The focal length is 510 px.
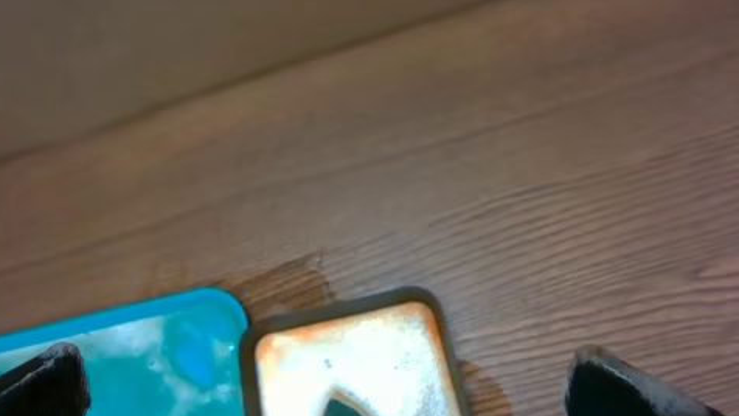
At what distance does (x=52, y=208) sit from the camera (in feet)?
1.944

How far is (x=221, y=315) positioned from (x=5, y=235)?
0.321 m

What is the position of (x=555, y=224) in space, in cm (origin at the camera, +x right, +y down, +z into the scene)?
(17.9, 1.5, 50.8)

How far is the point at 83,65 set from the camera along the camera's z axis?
0.539 metres

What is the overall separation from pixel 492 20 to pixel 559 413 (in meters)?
0.440

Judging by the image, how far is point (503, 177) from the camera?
535 millimetres

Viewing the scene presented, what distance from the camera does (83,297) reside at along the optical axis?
53.8 centimetres

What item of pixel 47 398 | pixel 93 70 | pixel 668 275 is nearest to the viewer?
pixel 47 398

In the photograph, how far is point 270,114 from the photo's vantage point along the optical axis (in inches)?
23.97

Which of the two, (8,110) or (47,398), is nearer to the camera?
(47,398)

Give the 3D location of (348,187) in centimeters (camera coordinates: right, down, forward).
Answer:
(-2.4, -2.3, 55.3)

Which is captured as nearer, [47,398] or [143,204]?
[47,398]

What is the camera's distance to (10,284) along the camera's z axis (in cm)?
55.6

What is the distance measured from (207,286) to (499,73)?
0.405 metres

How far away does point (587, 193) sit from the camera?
1.696 ft

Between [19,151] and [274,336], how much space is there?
455 millimetres

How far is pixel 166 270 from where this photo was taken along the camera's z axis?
0.539 m

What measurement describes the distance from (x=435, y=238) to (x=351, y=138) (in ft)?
0.502

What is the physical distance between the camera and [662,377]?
0.442 metres

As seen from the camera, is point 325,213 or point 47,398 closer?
point 47,398

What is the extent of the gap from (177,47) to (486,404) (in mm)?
490

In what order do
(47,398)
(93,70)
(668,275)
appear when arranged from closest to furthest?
(47,398), (668,275), (93,70)

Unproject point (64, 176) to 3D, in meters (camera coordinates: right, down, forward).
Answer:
(-0.392, -0.041, 0.612)
